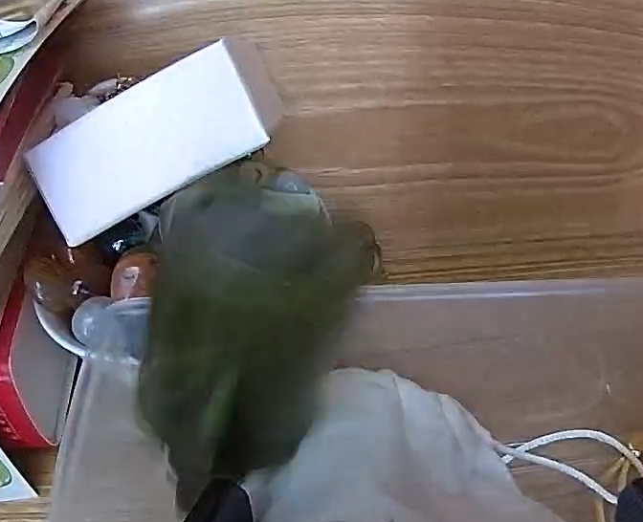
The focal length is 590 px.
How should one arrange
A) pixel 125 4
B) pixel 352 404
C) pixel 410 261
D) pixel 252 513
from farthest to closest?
pixel 410 261 → pixel 125 4 → pixel 352 404 → pixel 252 513

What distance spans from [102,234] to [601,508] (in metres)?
0.19

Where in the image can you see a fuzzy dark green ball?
(246,338)

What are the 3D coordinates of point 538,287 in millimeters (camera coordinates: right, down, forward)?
(56, 6, 146)

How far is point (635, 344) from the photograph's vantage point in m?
0.16

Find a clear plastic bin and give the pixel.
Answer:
(533, 300)

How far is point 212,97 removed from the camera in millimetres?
159

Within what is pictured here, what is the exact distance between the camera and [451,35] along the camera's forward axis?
8.77 inches

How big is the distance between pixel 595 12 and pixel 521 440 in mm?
179

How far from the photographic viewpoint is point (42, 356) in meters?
0.19

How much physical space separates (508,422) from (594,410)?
3.2 centimetres

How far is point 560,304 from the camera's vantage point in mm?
148

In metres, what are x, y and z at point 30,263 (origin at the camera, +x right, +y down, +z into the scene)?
(-0.100, -0.002, 0.184)

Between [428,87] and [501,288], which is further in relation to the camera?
[428,87]

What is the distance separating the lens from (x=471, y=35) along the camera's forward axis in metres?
0.22

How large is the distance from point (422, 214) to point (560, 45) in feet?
0.33

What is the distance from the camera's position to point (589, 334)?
156 mm

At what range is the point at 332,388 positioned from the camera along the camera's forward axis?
14.4 centimetres
